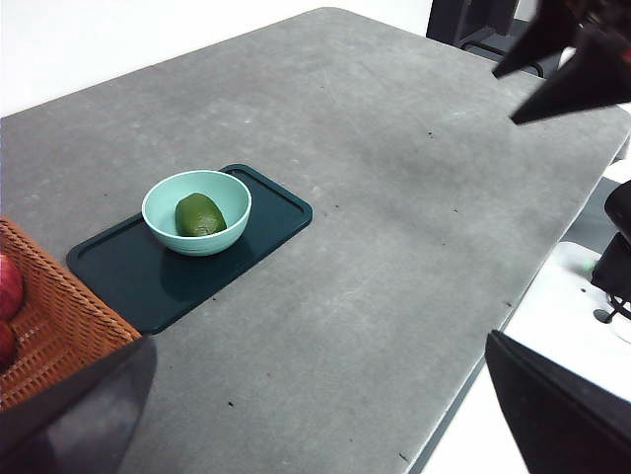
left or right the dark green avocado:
Left.
